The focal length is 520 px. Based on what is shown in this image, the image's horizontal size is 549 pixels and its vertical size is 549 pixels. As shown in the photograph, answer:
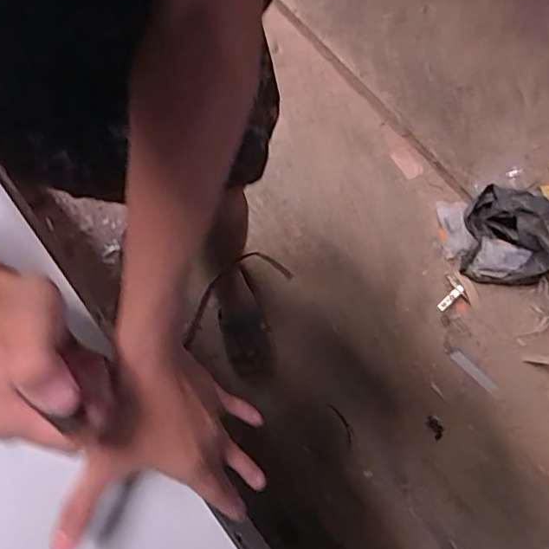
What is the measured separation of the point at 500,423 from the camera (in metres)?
1.23

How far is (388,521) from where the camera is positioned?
1.20 meters

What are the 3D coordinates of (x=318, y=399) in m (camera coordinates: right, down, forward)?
(0.108, 0.292, 1.252)

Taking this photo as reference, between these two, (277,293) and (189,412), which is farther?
(277,293)

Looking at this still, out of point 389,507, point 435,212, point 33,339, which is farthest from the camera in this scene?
point 435,212

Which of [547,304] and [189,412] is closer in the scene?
[189,412]

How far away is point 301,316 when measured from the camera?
1.29 meters

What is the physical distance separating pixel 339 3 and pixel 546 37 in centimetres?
62.2

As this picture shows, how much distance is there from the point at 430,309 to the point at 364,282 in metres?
0.18

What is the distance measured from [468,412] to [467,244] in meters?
0.41

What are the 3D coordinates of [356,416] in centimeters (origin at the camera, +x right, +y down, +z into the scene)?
(19.7, 33.0, 124.6)

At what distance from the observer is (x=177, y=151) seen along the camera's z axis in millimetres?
316

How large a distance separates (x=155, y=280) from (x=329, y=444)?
100.5 cm

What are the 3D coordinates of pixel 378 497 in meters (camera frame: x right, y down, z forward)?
(0.242, 0.503, 1.211)

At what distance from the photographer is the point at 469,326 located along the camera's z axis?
1.29 metres

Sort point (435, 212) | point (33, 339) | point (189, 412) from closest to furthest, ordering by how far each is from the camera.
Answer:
point (33, 339) < point (189, 412) < point (435, 212)

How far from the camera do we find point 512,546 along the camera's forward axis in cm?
118.5

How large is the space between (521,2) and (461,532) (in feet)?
4.82

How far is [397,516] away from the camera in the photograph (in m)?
1.20

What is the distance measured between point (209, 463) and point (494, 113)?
4.275 ft

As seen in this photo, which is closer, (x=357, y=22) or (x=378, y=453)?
(x=378, y=453)

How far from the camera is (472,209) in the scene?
1.27 meters

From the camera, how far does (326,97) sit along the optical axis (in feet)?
4.63
